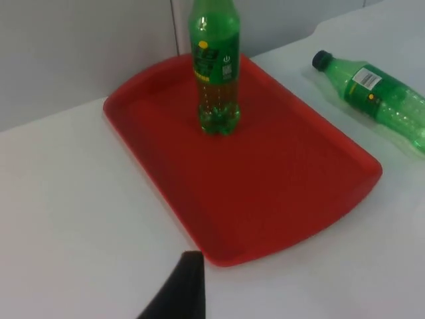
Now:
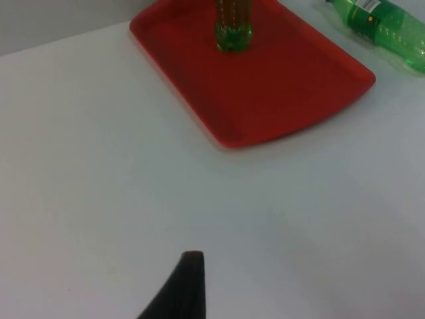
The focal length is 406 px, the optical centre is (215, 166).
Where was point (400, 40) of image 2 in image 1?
[407, 121]
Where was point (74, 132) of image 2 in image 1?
[35, 249]
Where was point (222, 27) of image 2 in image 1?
[207, 111]
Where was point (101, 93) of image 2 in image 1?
[69, 193]
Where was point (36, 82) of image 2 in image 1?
out of view
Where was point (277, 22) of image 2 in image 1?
[266, 95]
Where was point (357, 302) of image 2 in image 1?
out of view
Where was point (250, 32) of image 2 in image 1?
[237, 112]
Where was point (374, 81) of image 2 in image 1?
[382, 172]
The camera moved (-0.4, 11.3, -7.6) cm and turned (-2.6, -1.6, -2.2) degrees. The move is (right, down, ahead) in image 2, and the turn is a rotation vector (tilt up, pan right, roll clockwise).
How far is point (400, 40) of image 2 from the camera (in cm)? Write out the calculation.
Match in image 1: (407, 121)
Lens distortion: small
Without the rotation = (407, 121) rotated by (2.6, 1.6, 2.2) degrees = (424, 109)
Parallax in y = 109 - 40 = 69 px
Pixels from centre = 109 - 166 = -57 px
Depth = (focal length × move down - pixels from centre × move ahead) / parallax = (406 × 11.3 - (-57) × (-7.6)) / 69 = (4587.8 - 433.2) / 69 = 4154.6 / 69 = 60.2 cm
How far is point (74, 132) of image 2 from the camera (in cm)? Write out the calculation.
Match in image 1: (35, 249)
Lens distortion: small
Without the rotation = (35, 249) rotated by (2.6, 1.6, 2.2) degrees = (47, 223)
Parallax in y = 223 - 132 = 91 px
Pixels from centre = 223 - 166 = 57 px
Depth = (focal length × move down - pixels from centre × move ahead) / parallax = (406 × 11.3 - 57 × (-7.6)) / 91 = (4587.8 - (-433.2)) / 91 = 5021 / 91 = 55.2 cm
